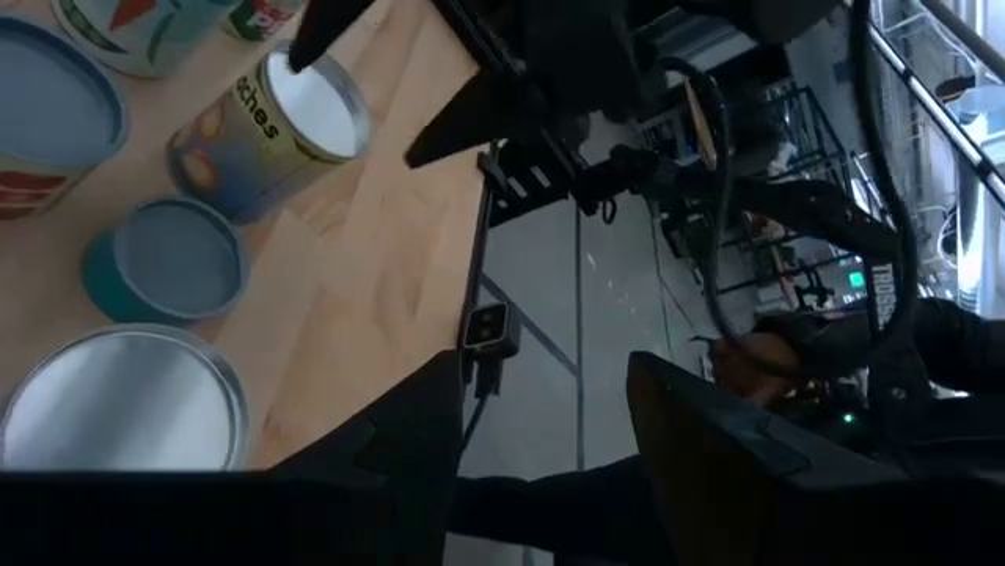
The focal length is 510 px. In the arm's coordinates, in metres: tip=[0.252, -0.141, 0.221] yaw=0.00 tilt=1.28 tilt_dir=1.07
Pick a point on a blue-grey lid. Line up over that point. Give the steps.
Blue-grey lid: pixel (65, 118)
Going straight down, the gripper lands at: (56, 515)
Gap right in the image ≈ -0.082 m
Gap up in the image ≈ 0.133 m
Image right, in the arm's axes = (cos(yaw), sin(yaw)) = (cos(0.00), sin(0.00)) = (1.000, 0.000)
Image up, in the arm's axes = (-sin(yaw), cos(yaw)) = (0.000, 1.000)
Move = gap right * image right + gap up * image up = -0.082 * (1.000, 0.000) + 0.133 * (0.000, 1.000) = (-0.082, 0.133) m
Target = tip + move = (0.252, -0.141) + (-0.082, 0.133) = (0.170, -0.008) m
Length of the move = sqrt((-0.082)^2 + 0.133^2) = 0.156 m
Lined up before moving (within 0.02 m)? 0.156 >= 0.02, so no
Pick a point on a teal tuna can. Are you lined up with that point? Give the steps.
Teal tuna can: pixel (165, 264)
Going straight down, the gripper lands at: (56, 515)
Gap right in the image ≈ -0.016 m, ignoring height (the point only appears right of the landing spot because of the viewpoint)
Gap up in the image ≈ 0.111 m
Image right, in the arm's axes = (cos(yaw), sin(yaw)) = (cos(0.00), sin(0.00)) = (1.000, 0.000)
Image up, in the arm's axes = (-sin(yaw), cos(yaw)) = (0.000, 1.000)
Move = gap right * image right + gap up * image up = -0.016 * (1.000, 0.000) + 0.111 * (0.000, 1.000) = (-0.016, 0.111) m
Target = tip + move = (0.252, -0.141) + (-0.016, 0.111) = (0.236, -0.030) m
Length of the move = sqrt((-0.016)^2 + 0.111^2) = 0.112 m
Lined up (within 0.02 m)? 0.112 >= 0.02, so no
